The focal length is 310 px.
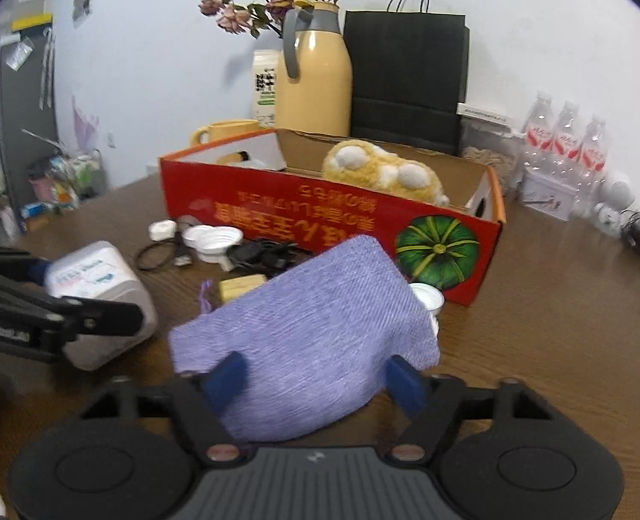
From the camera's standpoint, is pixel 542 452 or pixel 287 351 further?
pixel 287 351

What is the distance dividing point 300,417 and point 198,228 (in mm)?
218

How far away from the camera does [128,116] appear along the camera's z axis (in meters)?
1.16

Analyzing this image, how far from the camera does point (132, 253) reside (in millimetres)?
266

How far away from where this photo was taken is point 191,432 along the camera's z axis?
2.30 inches

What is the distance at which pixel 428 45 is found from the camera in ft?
1.49

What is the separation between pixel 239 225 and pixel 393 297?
172mm

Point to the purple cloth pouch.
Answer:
[308,319]

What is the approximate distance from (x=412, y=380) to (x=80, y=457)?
10.0 cm

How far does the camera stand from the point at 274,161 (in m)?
0.47

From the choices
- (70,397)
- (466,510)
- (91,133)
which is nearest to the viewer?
(466,510)

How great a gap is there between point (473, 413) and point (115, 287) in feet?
0.59

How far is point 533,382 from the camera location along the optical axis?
155 mm

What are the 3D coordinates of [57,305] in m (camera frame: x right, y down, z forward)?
(-0.113, 0.017, 0.100)

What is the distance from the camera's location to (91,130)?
1.41 m

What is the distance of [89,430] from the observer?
48 millimetres

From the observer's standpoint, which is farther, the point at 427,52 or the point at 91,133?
the point at 91,133

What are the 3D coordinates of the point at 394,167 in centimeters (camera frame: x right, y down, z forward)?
(5.8, -7.4, 23.7)
